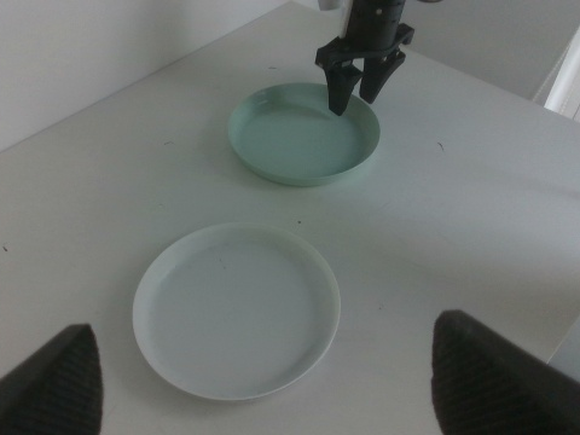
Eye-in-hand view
> Depth estimate for the white bowl @ column 233, row 311, please. Use millimeters. Roughly is fine.
around 515 millimeters
> Depth estimate for the green bowl @ column 303, row 133, please. Use millimeters. Roughly is fine.
around 710 millimeters
> What's the actual width across the white bowl @ column 233, row 311, in millimeters? Roughly is fine.
around 190 millimeters
